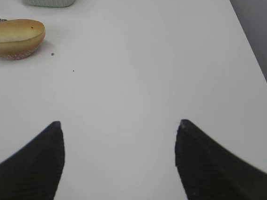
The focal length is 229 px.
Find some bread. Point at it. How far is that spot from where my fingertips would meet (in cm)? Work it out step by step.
Where the fingertips would meet: pixel (118, 126), depth ≈ 12.1 cm
Bread: pixel (9, 38), depth ≈ 38.5 cm
Forward = object depth − fingertip depth = 38.5 − 12.1 = 26.4 cm
Right of the fingertips ≈ -18.4 cm
Down from the fingertips ≈ -9.2 cm
Total distance = √(forward² + right² + down²) = √(26.4² + (-18.4)² + (-9.2)²) = 33.5 cm
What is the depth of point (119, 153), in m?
0.333
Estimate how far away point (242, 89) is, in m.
0.417
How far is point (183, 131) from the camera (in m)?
0.104
